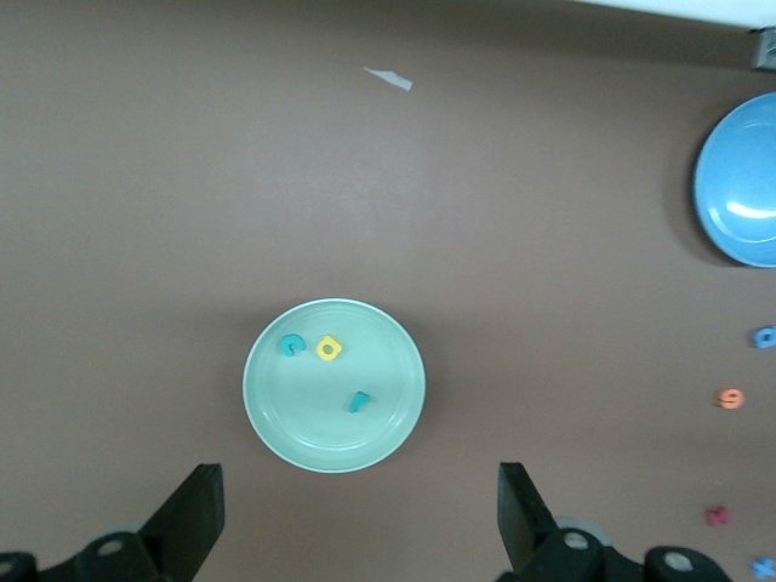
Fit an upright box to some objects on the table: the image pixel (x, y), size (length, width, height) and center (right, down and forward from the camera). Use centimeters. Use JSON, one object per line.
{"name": "light green plate", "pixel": [352, 411], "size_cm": [19.2, 19.2, 2.2], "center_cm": [-5.9, 10.7, 52.9]}

